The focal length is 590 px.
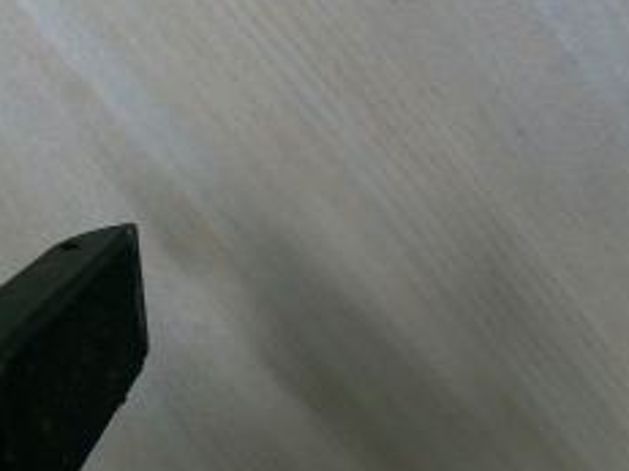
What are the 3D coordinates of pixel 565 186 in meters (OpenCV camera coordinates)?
(0.054, -0.011, 0.124)

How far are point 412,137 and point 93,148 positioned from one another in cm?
6.6

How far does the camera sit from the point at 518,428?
133mm

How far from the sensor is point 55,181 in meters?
0.124

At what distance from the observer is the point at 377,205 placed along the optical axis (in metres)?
0.125

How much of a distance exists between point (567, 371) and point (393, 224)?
0.172 feet

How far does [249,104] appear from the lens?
0.397 feet

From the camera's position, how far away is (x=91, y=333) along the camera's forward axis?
3.12 inches

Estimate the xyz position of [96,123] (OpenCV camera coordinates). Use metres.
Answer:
(-0.044, -0.023, 0.122)

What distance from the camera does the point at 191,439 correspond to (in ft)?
0.440

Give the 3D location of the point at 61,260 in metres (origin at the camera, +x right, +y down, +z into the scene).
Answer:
(-0.034, 0.003, 0.082)

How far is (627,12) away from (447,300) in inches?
2.82

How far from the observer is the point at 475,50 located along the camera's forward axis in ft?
0.390

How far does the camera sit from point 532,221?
0.125 m

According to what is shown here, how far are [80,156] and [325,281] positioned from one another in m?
0.057

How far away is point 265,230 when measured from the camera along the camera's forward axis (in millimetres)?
126

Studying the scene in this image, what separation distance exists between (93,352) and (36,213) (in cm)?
5.7
